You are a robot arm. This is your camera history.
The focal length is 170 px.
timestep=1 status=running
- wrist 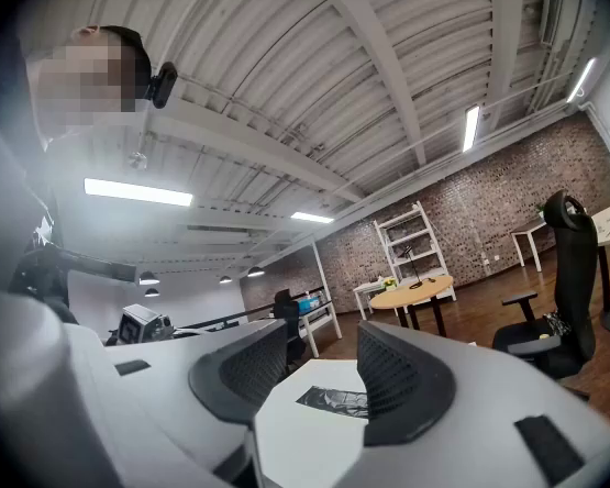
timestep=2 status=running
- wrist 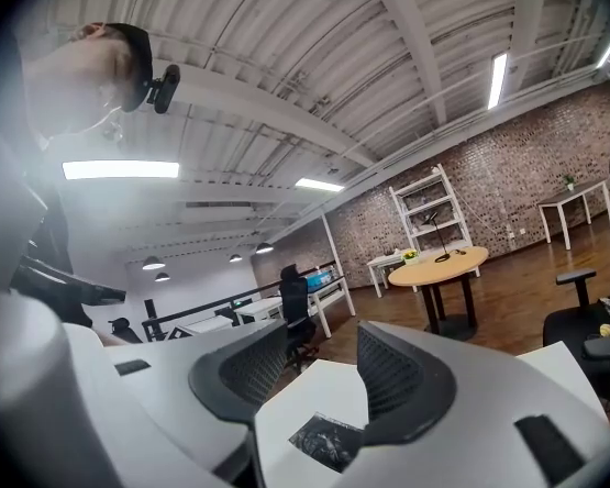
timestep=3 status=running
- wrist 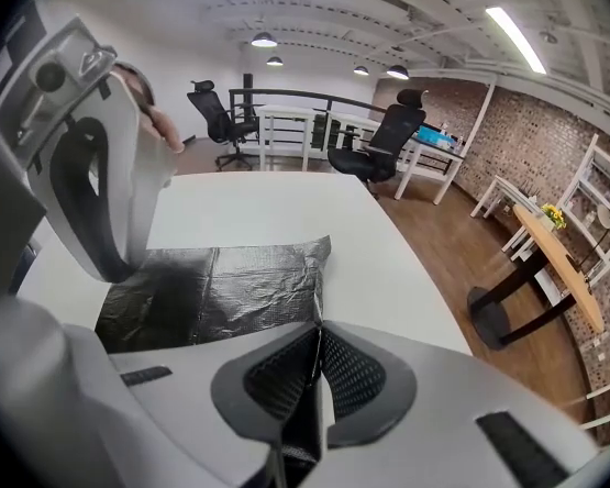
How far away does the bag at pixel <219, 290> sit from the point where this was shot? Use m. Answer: 0.13 metres, roughly.
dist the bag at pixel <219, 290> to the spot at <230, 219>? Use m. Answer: Estimated: 0.09 metres.
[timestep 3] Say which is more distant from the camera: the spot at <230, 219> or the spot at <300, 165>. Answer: It's the spot at <300, 165>.
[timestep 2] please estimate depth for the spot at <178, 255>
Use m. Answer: Somewhere near 5.30 metres.
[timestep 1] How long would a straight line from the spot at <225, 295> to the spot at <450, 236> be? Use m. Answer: approx 7.74 metres
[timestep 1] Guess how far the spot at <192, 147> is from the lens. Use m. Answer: About 1.63 metres from the camera.
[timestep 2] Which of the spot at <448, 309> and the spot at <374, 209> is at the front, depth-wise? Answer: The spot at <448, 309> sits closer.
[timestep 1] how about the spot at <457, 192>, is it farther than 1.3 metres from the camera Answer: Yes.
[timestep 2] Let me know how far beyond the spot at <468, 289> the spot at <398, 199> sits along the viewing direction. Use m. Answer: 1.90 metres behind.
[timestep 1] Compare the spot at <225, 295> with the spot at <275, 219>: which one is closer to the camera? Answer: The spot at <275, 219> is nearer the lens.
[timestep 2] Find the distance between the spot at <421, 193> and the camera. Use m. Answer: The spot at <421, 193> sits about 2.79 metres away.
